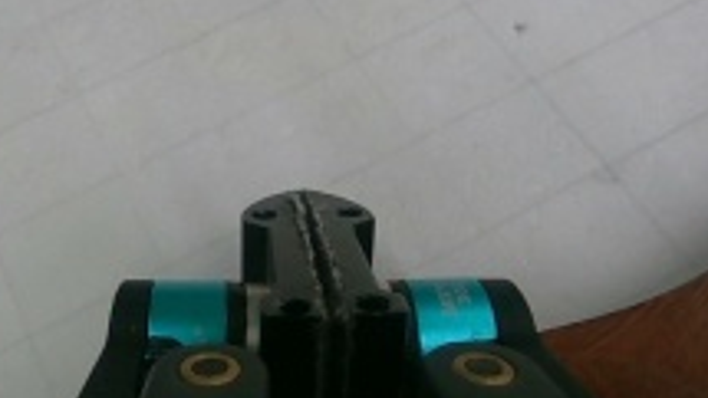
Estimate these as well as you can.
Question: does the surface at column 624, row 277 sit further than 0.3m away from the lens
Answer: No

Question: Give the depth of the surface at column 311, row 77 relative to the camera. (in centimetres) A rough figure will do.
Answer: Somewhere near 13cm.

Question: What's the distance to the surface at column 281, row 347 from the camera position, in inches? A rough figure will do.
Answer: Close to 3in.

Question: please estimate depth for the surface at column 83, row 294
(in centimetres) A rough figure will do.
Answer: I'd estimate 11cm.

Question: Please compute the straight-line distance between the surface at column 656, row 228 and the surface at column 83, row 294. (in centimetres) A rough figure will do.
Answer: The distance is about 9cm.

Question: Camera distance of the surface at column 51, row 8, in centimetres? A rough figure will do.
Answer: Somewhere near 13cm.

